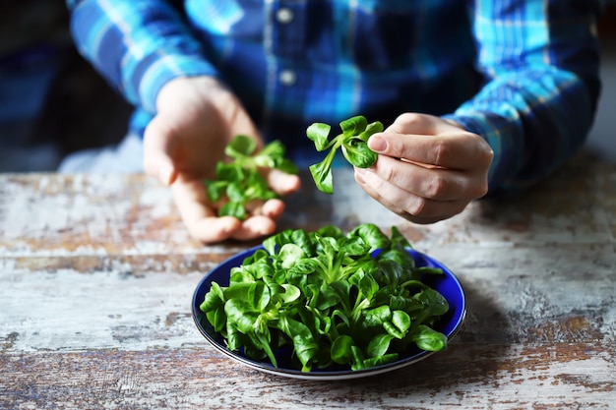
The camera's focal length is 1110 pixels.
Order the point at (x=457, y=231) and the point at (x=39, y=331) by distance to the camera: which is closest? Reply in plain English. Comparing the point at (x=457, y=231) with the point at (x=39, y=331), the nearer to the camera is the point at (x=39, y=331).
For the log: distance between the plate of salad at (x=330, y=304) and the point at (x=186, y=45)? I need it in m. Reply in plain English. Measured point to point, the plate of salad at (x=330, y=304) and the point at (x=186, y=45) are 0.481 metres apart.
What distance is the plate of salad at (x=330, y=304) from the camera at? I need it in m. Reply in plain English. The z-distance from the camera to the plate of salad at (x=330, y=304) is 0.787 metres.
quick check: the point at (x=249, y=223) or the point at (x=186, y=45) closer to cam? Reply in plain English. Between the point at (x=186, y=45) and the point at (x=249, y=223), the nearer to the camera turns out to be the point at (x=249, y=223).
Any idea how far the point at (x=249, y=223) is from the point at (x=39, y=331)? I need it in m. Reply in plain English. The 3D distance between the point at (x=249, y=223) and the point at (x=39, y=331) comes to 0.215 metres.
